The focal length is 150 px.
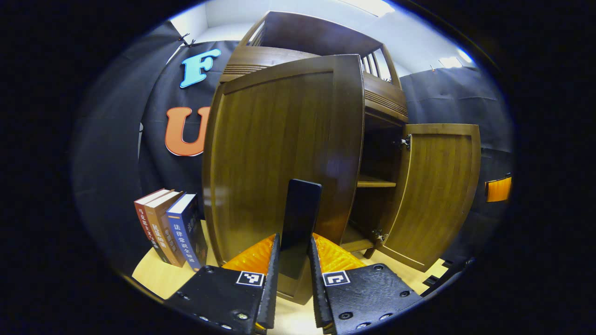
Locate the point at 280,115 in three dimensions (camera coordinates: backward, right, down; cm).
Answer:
(-16.2, -1.8, -7.2)

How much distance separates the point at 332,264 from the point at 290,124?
5.92 inches

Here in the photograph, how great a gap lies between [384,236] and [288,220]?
0.47m

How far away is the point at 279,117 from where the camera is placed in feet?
0.53

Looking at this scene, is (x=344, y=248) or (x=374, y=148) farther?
(x=374, y=148)

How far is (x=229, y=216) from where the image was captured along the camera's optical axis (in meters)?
0.23

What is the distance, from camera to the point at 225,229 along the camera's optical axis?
24.0 centimetres

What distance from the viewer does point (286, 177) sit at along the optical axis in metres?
0.16

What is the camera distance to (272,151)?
0.17 meters

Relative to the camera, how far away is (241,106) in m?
0.20

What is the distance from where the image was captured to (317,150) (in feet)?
0.46

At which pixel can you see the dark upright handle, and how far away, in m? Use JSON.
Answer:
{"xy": [301, 205], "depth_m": 0.120}

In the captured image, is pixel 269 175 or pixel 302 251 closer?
pixel 302 251

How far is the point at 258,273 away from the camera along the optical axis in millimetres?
66

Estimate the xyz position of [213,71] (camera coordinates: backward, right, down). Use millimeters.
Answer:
(-564, -462, -626)

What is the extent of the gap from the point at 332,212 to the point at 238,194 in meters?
0.14

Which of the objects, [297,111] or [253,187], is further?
[253,187]

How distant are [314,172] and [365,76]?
386mm
